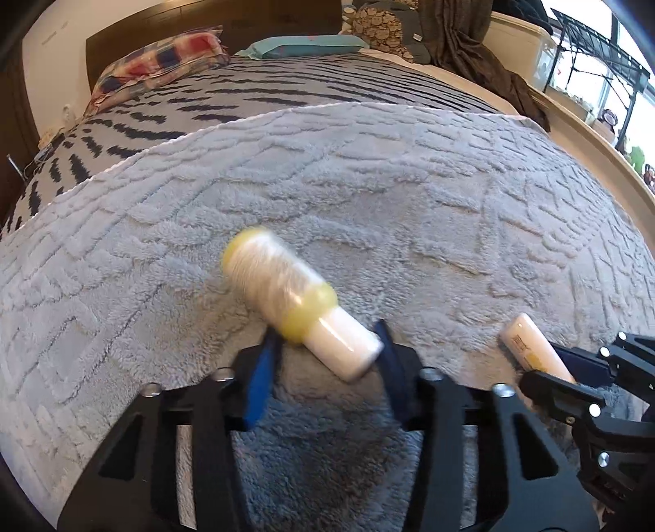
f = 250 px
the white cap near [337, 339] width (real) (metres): 0.028
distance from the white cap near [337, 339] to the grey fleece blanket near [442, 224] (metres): 0.116
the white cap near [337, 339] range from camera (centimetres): 9.8
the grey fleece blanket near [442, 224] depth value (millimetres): 163
